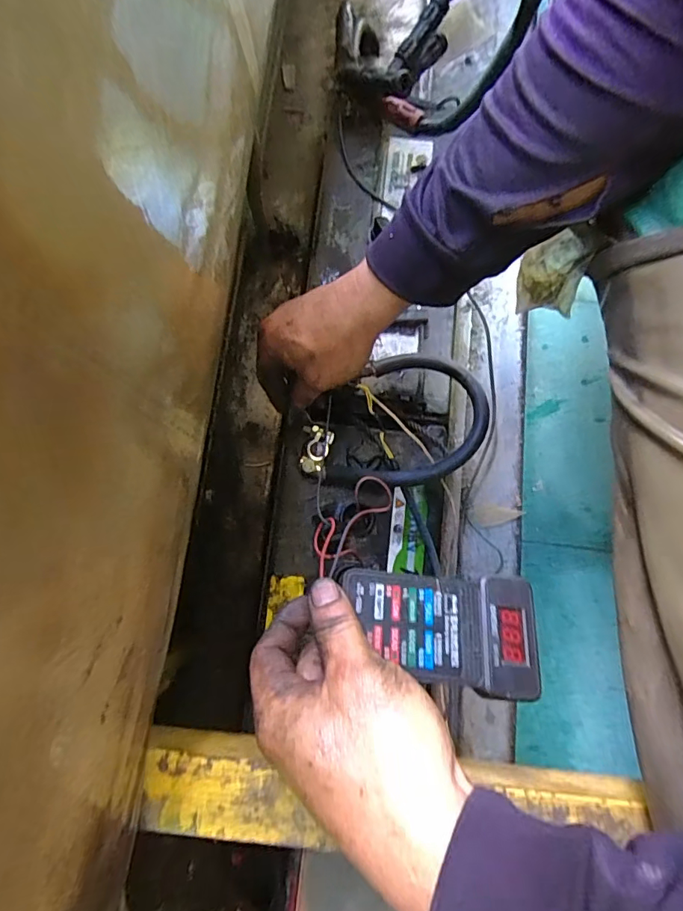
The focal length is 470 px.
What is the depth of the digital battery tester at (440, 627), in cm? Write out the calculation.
Edge pixels: (340, 584), (532, 596)
Physical span ≈ 11.2 cm
Apparent span = √((532 - 340)² + (596 - 584)²) = 192 px
Distance from the camera = focal length × physical span / apparent span = 470 × 11.2 / 192 = 27.4 cm
